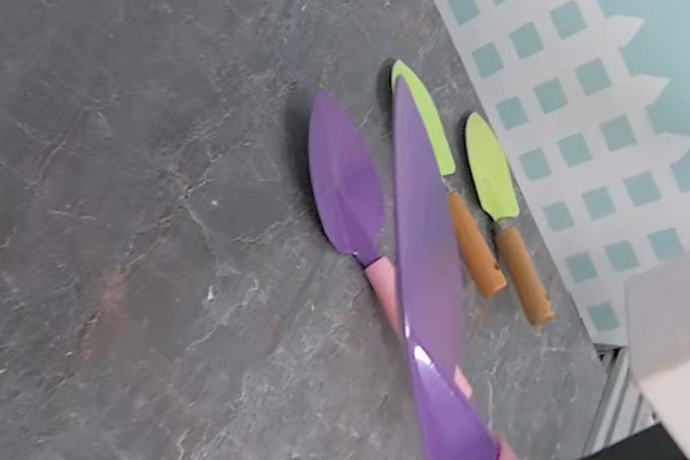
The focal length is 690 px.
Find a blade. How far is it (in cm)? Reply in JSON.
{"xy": [346, 185], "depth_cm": 47.1}
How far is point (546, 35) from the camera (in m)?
0.714
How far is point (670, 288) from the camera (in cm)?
15.8
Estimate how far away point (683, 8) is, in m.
0.647
